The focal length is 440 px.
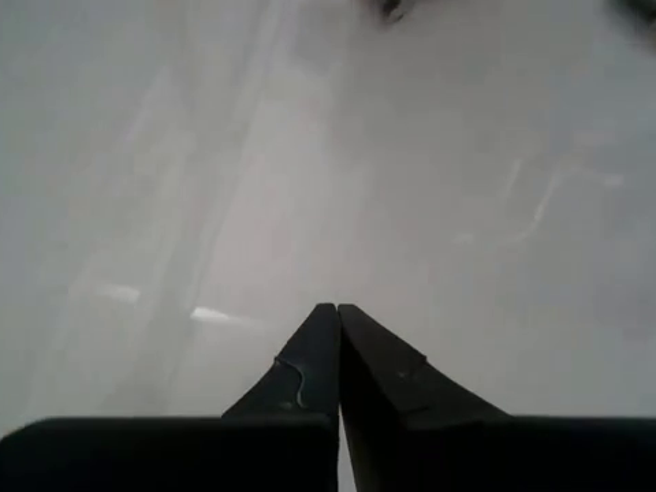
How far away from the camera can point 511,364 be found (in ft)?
0.64

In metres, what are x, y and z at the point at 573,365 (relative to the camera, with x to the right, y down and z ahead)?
(0.105, 0.052, 0.199)

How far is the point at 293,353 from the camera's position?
7.7 cm

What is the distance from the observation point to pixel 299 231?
0.21 metres

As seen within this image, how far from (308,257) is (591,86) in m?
0.18

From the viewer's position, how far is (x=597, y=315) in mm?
208

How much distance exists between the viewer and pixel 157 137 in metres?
0.21

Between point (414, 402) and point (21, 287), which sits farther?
point (21, 287)

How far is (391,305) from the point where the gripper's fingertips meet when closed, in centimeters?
9.4

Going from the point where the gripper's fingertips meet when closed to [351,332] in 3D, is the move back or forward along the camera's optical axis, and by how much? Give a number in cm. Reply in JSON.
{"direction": "back", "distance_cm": 2.3}

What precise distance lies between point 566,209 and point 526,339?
70 mm

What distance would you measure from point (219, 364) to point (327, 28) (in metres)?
0.19

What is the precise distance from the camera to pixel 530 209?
0.732 feet

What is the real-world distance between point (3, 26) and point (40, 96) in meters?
0.05

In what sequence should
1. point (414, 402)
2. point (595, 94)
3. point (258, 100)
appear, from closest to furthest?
point (414, 402), point (258, 100), point (595, 94)

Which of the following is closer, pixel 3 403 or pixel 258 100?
pixel 3 403

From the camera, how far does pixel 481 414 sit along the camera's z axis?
5.8 centimetres

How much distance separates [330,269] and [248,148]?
0.07 metres

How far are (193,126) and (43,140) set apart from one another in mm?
75

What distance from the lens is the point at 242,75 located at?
233mm

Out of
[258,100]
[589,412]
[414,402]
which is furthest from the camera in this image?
[258,100]

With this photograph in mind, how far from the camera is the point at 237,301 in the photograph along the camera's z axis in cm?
19.3

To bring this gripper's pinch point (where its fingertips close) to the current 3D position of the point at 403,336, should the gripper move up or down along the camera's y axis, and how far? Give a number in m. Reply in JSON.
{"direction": "down", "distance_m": 0.020}

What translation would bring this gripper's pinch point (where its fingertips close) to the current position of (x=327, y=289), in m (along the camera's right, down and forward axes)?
(-0.002, 0.000, 0.089)

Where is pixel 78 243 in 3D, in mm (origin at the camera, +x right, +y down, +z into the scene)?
(-114, -1, 193)

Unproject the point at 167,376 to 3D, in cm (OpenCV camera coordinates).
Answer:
(-6.7, 5.4, 17.9)

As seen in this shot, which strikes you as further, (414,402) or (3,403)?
(3,403)
